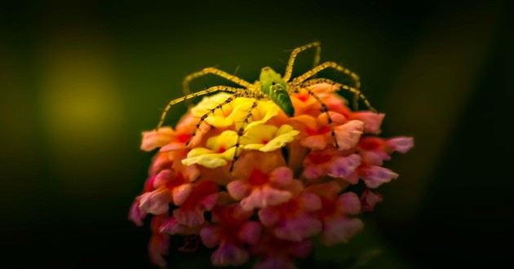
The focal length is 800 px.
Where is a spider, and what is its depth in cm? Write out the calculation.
Pixel: (271, 90)
Opposite edges: (168, 103), (359, 79)
Span in the image = √((359 − 168)² + (103 − 79)²) = 193 px
Physical span ≈ 2.7 cm
Depth = focal length × physical span / span in the image = 800 × 2.7 / 193 = 11.2 cm
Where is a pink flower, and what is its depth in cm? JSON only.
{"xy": [337, 213], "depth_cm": 9.7}
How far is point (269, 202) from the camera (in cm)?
9.3
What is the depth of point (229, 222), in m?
0.099
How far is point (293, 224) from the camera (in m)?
0.094
